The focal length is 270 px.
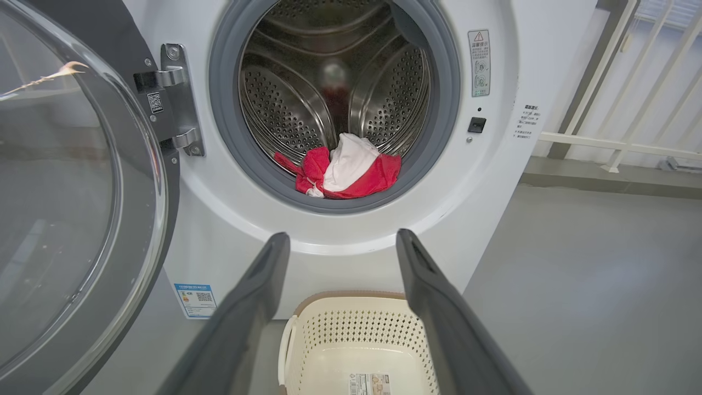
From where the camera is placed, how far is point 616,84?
1102 mm

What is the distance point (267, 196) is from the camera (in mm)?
419

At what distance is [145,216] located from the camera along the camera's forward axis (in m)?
0.23

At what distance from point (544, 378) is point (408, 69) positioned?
0.70 metres

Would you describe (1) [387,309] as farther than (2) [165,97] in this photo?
Yes

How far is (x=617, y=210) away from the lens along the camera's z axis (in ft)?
3.64

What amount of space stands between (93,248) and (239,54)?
252mm

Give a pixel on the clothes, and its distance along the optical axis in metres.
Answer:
(343, 173), 0.458 metres

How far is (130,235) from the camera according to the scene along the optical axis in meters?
0.24

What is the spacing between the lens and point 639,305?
0.68 metres

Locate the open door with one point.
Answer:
[71, 192]

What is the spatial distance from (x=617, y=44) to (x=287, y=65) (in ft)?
4.37

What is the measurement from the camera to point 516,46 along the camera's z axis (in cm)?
30.9

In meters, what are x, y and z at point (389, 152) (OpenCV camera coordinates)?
(0.074, -0.071, 0.492)

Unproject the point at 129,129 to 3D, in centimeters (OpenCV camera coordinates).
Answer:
(-16.8, -4.8, 20.0)

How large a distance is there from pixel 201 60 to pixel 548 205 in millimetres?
1293

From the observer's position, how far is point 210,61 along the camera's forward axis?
1.019ft

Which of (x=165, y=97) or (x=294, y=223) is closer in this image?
(x=165, y=97)

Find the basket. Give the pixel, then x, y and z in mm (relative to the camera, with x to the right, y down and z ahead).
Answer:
(351,329), at (6, 277, 533)

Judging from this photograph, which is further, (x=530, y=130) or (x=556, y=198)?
(x=556, y=198)
